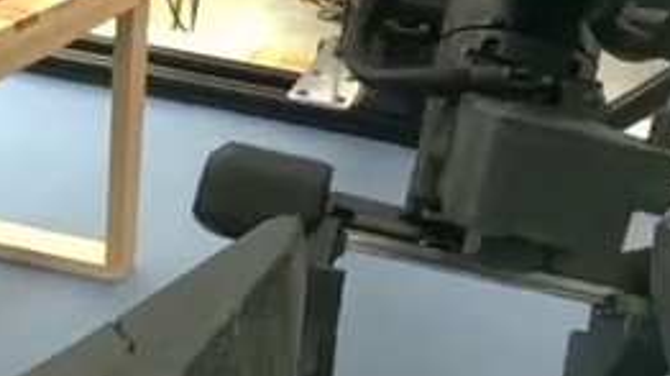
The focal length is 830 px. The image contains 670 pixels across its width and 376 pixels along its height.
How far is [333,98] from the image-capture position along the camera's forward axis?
671mm

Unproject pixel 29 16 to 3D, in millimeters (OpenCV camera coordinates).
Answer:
(-103, -59, 286)

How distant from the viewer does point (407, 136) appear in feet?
2.158

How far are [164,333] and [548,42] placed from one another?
0.668 ft

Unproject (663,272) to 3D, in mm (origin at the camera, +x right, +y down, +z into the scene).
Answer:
(41, 10, 101)

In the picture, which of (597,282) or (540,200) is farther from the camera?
(597,282)

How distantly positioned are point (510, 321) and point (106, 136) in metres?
0.315

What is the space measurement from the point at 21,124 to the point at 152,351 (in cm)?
56.9

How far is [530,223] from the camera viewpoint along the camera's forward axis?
202 mm

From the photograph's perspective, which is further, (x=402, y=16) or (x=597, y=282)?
(x=402, y=16)

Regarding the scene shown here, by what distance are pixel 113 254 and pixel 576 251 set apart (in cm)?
29.3

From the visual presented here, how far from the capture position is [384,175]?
0.601 metres

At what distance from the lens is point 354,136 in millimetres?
659

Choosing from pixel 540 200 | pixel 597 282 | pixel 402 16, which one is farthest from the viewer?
pixel 402 16

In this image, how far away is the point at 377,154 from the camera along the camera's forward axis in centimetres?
63.4

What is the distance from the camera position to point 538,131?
7.78 inches

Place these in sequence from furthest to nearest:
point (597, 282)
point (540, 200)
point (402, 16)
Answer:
point (402, 16), point (597, 282), point (540, 200)

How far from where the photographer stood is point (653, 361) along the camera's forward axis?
0.247 meters

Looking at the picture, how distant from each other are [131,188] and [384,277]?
5.84 inches

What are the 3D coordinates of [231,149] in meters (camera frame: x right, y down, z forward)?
(-0.030, -0.012, 0.253)

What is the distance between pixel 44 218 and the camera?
491 millimetres

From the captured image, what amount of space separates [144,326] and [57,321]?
1.172 ft
